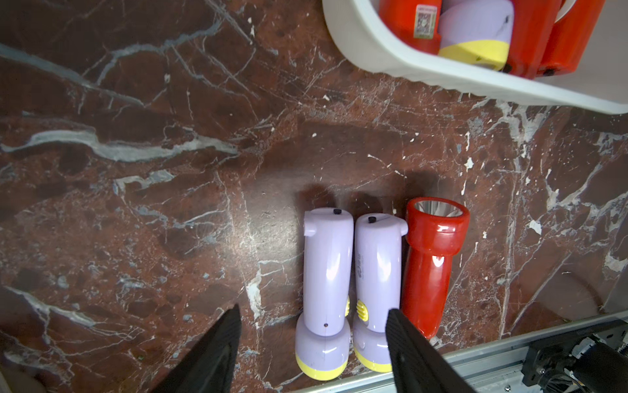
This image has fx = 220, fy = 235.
Give an estimate of the distance between the spot at [312, 86] and the outer lilac flashlight at [328, 272]. (Unit: meters)
Answer:
0.124 meters
Tell me how far into the scene the spot at [54, 142] sits, measured from the camera. (Unit: meters)
Answer:
0.129 meters
The spot at [54, 142] to the spot at [171, 92], how far (meters)?
Answer:
0.072 meters
How much distance separates the camera from the outer lilac flashlight at [328, 272] (meters)?
Answer:
0.157 meters
hey which is further back, the spot at [366, 15] or the spot at [260, 129]
Answer:
the spot at [260, 129]
